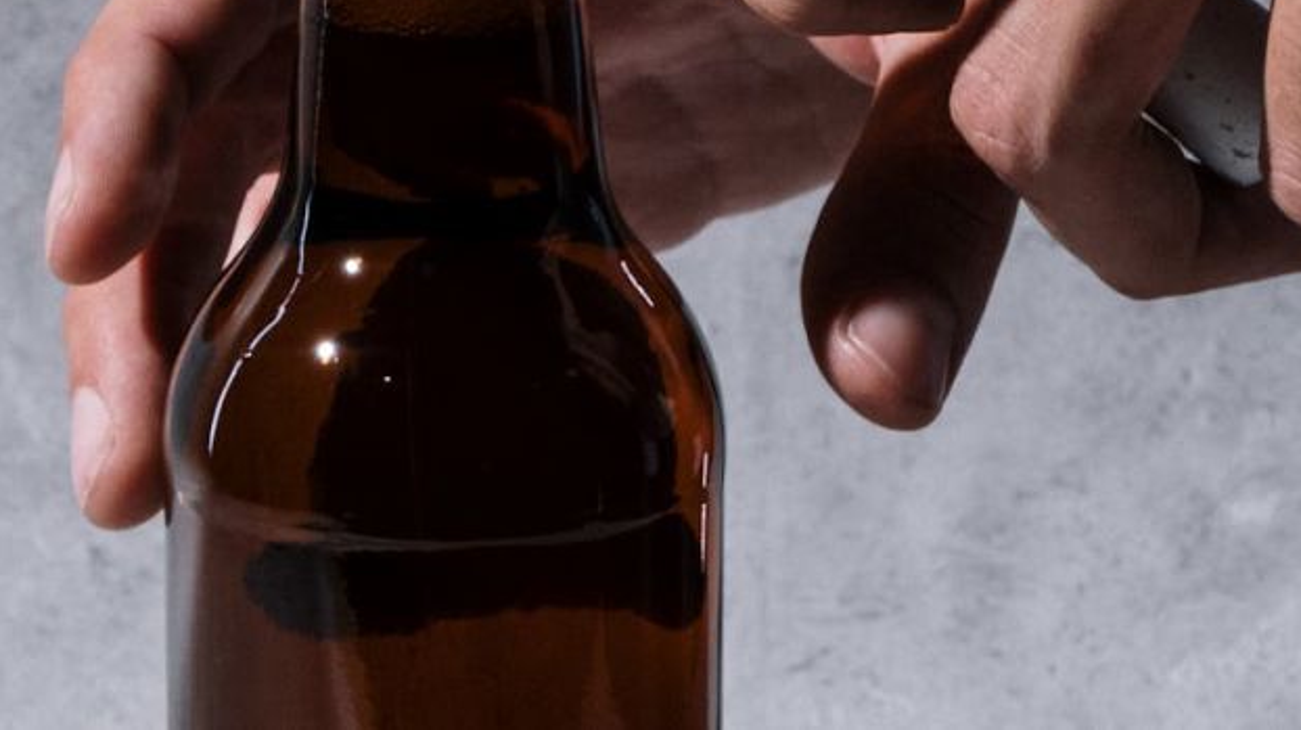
the bottle body located at (446, 492) depth (cm): 41.9
breadth of the bottle body located at (446, 492) (cm): 6.1
